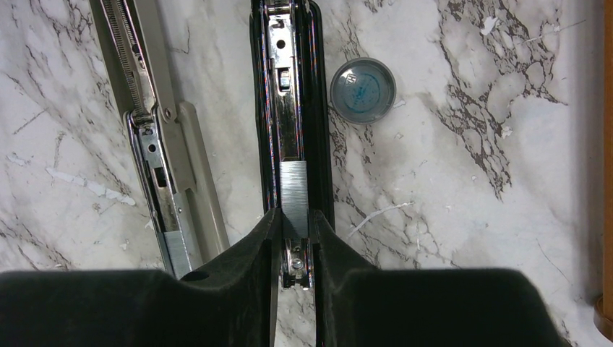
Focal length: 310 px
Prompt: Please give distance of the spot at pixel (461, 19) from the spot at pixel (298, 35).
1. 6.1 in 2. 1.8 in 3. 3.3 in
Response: 3

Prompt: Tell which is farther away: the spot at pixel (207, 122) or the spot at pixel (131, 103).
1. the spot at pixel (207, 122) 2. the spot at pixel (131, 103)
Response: 1

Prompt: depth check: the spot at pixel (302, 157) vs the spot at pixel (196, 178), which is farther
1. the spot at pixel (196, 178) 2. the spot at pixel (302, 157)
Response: 1

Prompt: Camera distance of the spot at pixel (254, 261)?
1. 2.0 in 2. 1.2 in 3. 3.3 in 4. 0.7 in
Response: 3

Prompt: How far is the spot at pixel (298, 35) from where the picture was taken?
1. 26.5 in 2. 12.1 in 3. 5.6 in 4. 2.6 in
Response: 3

